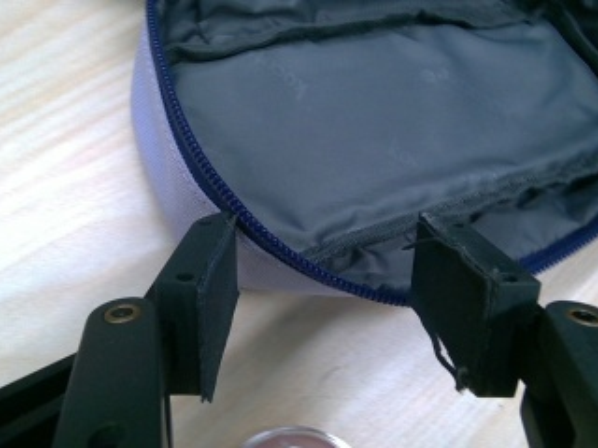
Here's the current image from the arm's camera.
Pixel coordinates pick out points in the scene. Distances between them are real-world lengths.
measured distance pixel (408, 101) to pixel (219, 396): 14.0 centimetres
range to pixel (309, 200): 14.7 centimetres
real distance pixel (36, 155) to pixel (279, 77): 9.6 centimetres
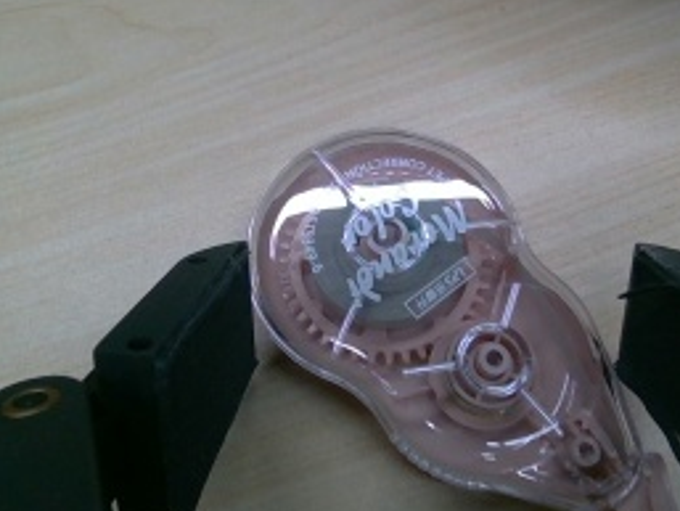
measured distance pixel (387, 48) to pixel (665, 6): 7.5 centimetres
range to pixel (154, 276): 11.9 centimetres
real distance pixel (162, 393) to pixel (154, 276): 5.8 centimetres
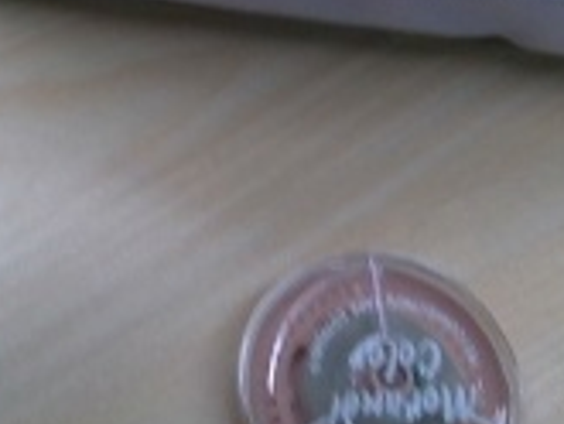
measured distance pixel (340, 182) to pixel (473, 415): 5.8 centimetres
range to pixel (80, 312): 14.3 centimetres
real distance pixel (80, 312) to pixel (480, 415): 7.6 centimetres
